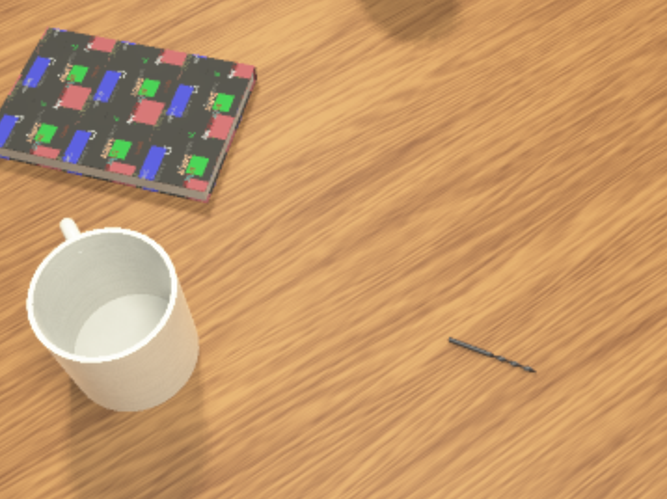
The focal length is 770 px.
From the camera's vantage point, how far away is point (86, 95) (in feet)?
2.018

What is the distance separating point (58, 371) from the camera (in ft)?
1.687

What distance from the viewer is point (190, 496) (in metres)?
0.474

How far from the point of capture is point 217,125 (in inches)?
23.64

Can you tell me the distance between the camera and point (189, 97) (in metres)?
0.615

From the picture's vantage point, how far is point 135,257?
0.493m

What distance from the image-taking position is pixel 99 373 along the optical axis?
17.28 inches

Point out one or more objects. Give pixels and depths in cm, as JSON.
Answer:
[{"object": "mug", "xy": [114, 313], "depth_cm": 53.2}, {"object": "book", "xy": [123, 114], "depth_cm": 60.6}]

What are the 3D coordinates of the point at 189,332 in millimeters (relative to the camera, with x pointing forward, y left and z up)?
(488, 94, -53)

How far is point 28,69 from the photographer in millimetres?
629

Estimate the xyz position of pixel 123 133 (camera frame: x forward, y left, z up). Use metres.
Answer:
(0.597, 0.165, 0.091)
